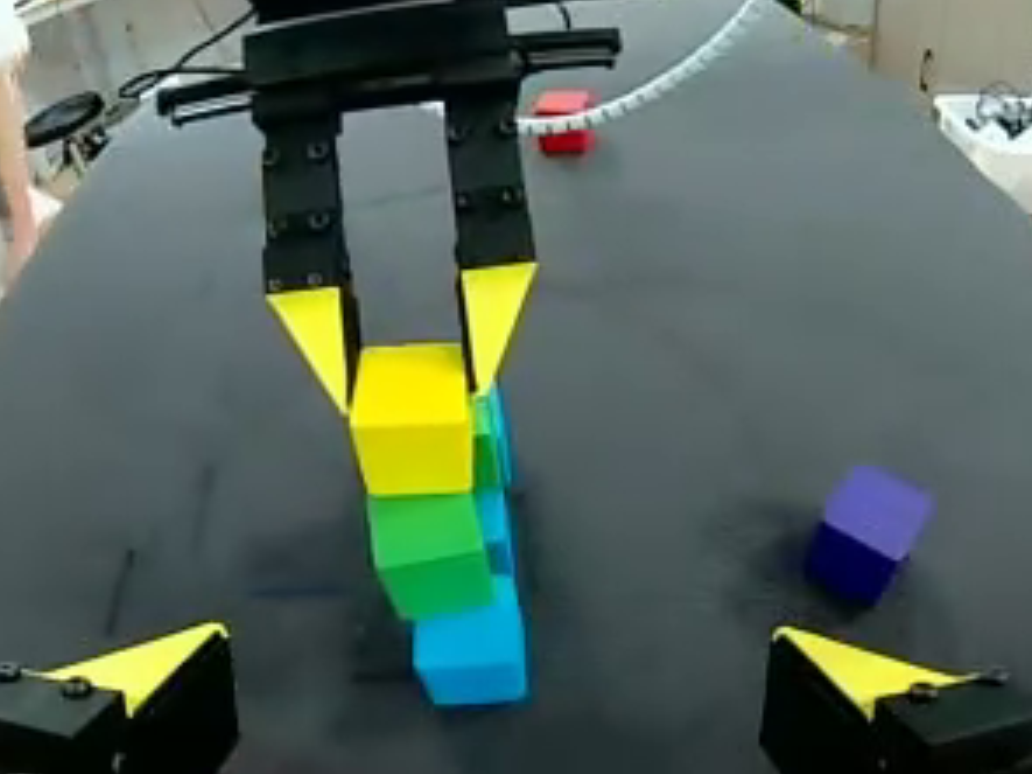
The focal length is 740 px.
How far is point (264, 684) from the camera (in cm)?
23.1
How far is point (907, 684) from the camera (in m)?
0.08
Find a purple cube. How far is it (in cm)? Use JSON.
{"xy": [876, 513], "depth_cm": 21.5}
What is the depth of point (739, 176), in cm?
42.3
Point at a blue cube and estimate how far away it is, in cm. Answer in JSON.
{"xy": [474, 649], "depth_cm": 20.3}
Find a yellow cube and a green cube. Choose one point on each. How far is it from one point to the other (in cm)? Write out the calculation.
Yellow cube: at (411, 390), depth ~ 19.7 cm
Green cube: at (428, 544), depth ~ 19.5 cm
Offset across the image ~ 4.2 cm
Depth offset = 19.7 - 19.5 = 0.2 cm
Straight-line distance = sqrt(offset across the image**2 + depth offset**2) = sqrt(4.2**2 + 0.2**2) = 4.2 cm
